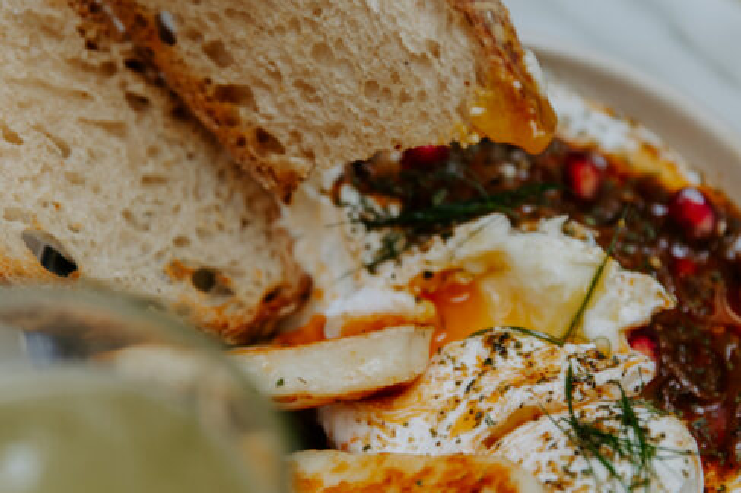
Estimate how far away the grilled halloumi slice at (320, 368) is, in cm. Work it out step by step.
Opposite edges: (239, 366), (432, 337)
Actual size ≈ 3.9 cm
Size in the image = sqrt((432 - 239)^2 + (366 - 337)^2) = 195 px
Focal length ≈ 2160 px
Distance from the camera = focal length * actual size / size in the image = 2160 * 3.9 / 195 = 43.2 cm
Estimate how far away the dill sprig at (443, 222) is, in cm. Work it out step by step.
Opposite edges: (380, 245), (546, 189)
Actual size ≈ 3.9 cm
Size in the image = sqrt((546 - 380)^2 + (245 - 189)^2) = 175 px
Distance from the camera = focal length * actual size / size in the image = 2160 * 3.9 / 175 = 48.1 cm
